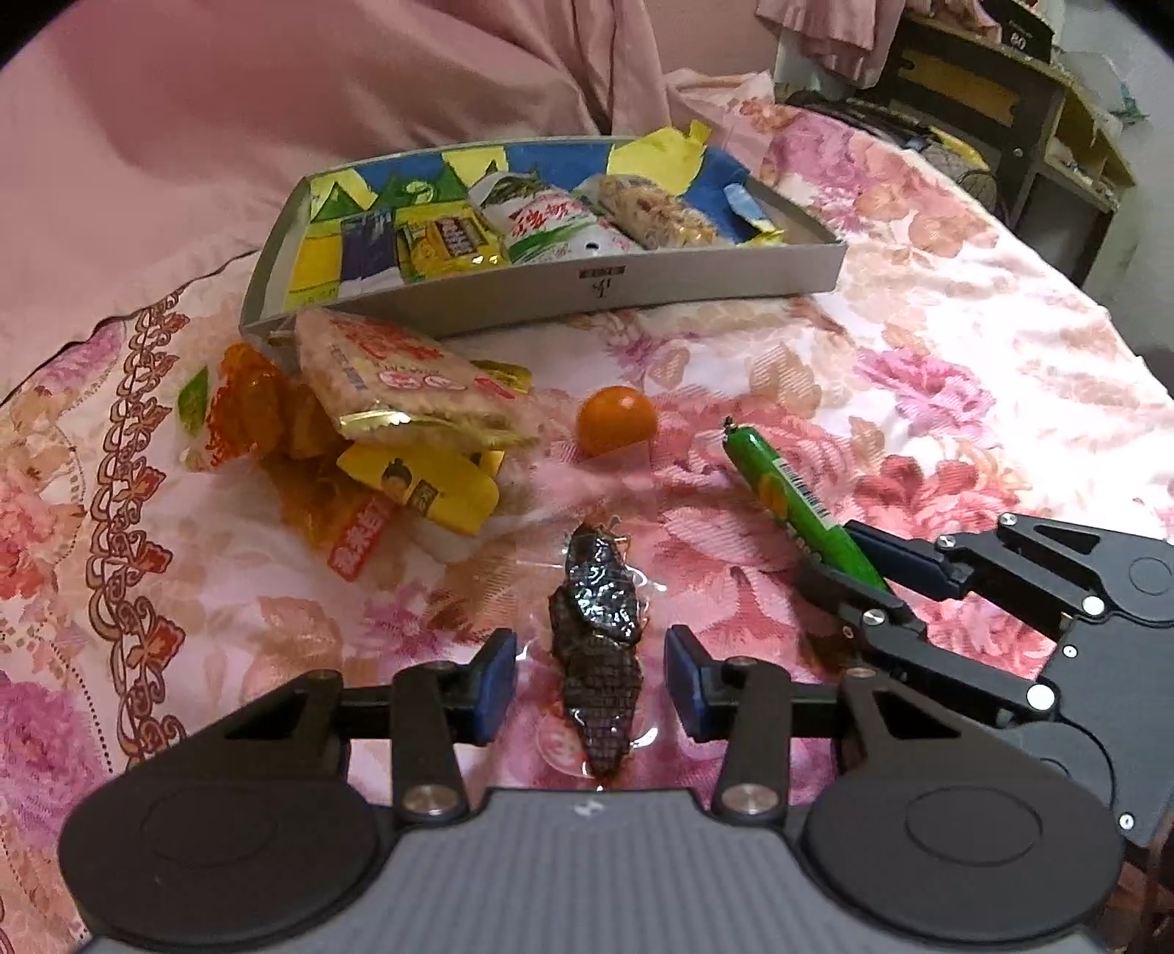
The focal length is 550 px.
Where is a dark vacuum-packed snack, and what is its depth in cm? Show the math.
Pixel: (593, 607)
Edge pixels: (554, 653), (634, 649)
Size in the image = √((634 - 554)² + (653 - 649)²) = 80 px
True size ≈ 2.2 cm
Distance from the camera = focal length × true size / size in the image = 550 × 2.2 / 80 = 15.1 cm
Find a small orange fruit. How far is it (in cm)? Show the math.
Pixel: (617, 415)
Edge pixels: (578, 429), (652, 405)
Size in the image = √((652 - 578)² + (429 - 405)²) = 78 px
True size ≈ 3.2 cm
Distance from the camera = focal length × true size / size in the image = 550 × 3.2 / 78 = 22.6 cm
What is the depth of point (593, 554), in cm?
16.3
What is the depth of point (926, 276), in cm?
34.2
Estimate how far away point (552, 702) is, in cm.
16.5
